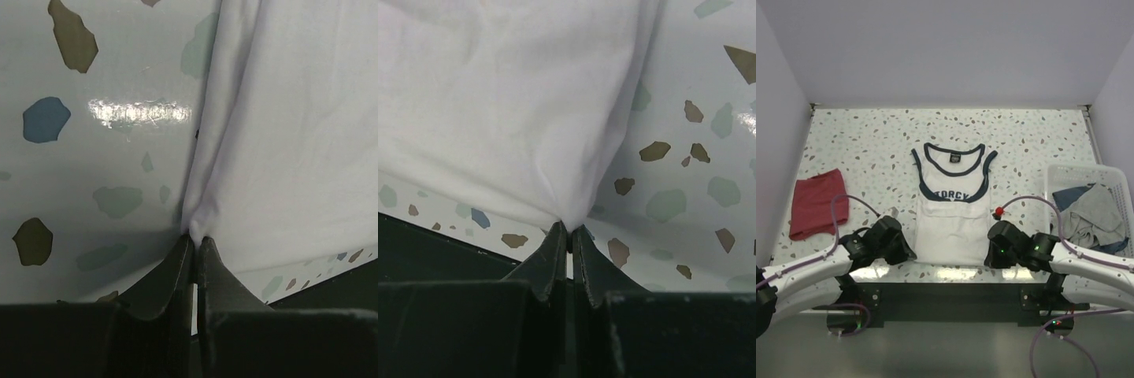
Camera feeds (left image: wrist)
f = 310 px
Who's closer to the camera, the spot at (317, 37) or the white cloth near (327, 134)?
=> The spot at (317, 37) is nearer.
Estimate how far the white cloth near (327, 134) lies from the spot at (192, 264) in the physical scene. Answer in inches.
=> Looks like 4.1 inches.
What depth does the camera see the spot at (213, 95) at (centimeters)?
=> Close to 12.0 centimeters.
